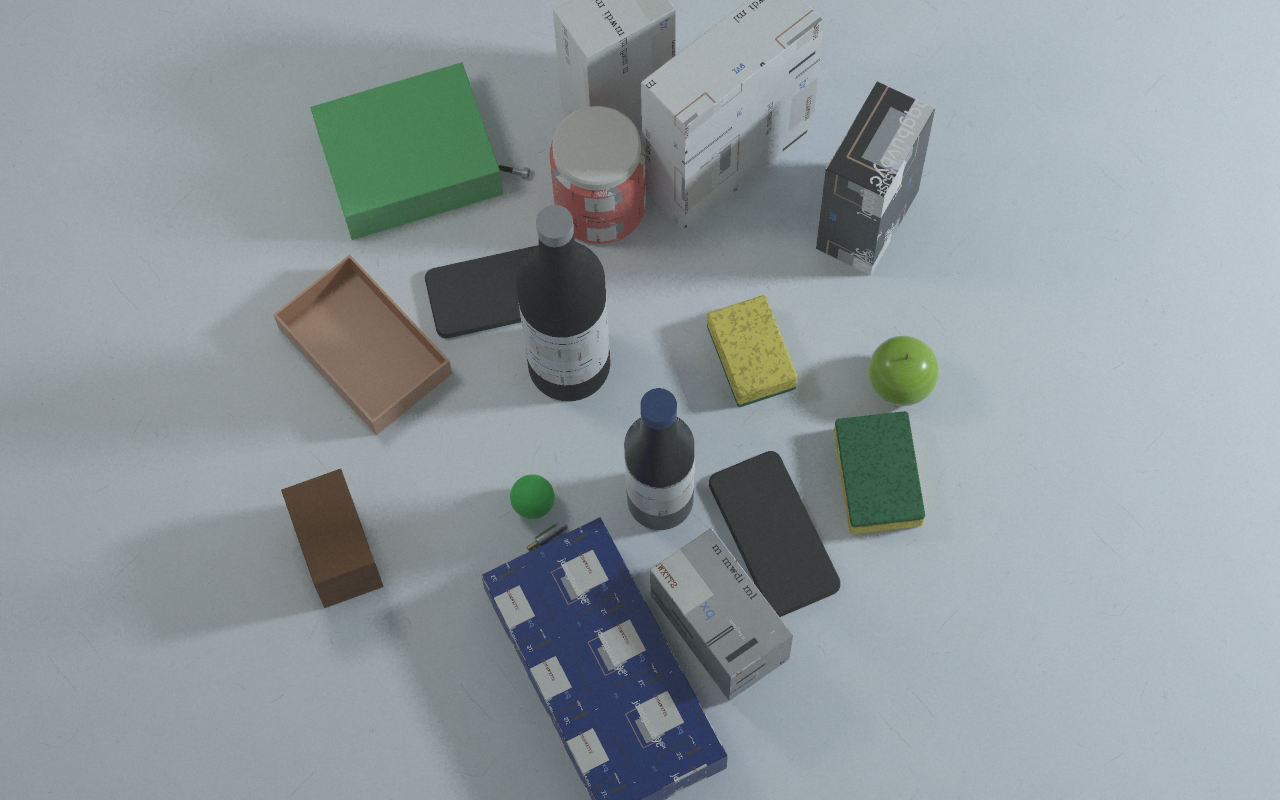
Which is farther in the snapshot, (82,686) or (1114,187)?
(1114,187)

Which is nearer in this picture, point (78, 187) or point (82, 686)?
point (82, 686)

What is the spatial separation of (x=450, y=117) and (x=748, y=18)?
12.55 inches

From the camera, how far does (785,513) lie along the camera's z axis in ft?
7.37

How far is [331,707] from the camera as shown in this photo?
7.199 ft

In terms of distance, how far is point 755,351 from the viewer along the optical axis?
7.482 feet

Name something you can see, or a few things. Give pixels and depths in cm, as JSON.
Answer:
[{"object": "phone", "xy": [774, 533], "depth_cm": 223.9}, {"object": "box", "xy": [720, 614], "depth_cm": 214.0}]

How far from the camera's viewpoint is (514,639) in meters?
2.17

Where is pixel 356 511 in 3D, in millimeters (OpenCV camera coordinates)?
(-247, 97, 2186)

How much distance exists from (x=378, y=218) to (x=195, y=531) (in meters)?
0.34

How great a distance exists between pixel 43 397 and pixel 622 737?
630mm

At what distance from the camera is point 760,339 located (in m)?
2.29

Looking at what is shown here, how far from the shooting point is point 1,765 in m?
2.18

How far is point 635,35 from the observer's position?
7.333 ft

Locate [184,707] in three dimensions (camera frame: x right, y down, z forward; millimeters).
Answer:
(-398, 269, 2196)

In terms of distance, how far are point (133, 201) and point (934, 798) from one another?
93.1cm

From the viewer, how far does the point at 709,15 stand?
2.44 m

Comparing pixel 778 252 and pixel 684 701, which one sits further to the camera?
pixel 778 252
